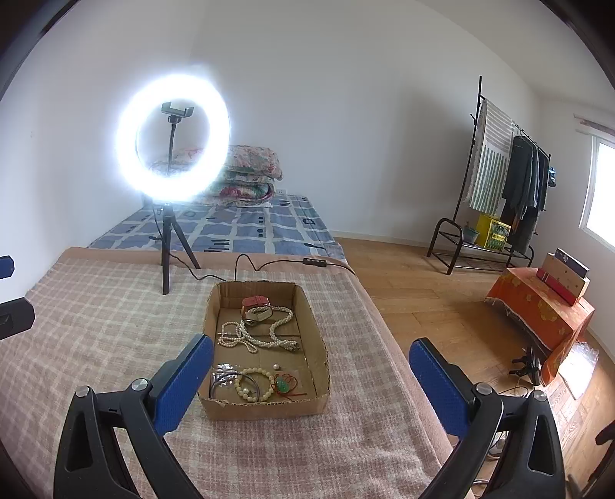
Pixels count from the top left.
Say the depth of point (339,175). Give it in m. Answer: It's 1.704 m away.
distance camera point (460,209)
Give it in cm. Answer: It's 175.7 cm away.
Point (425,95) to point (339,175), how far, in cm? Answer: Roughly 109.0 cm.
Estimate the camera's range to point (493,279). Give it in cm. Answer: The camera is 170.8 cm from point (493,279).
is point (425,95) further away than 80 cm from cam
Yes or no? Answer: Yes.
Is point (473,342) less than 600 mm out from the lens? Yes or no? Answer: No.
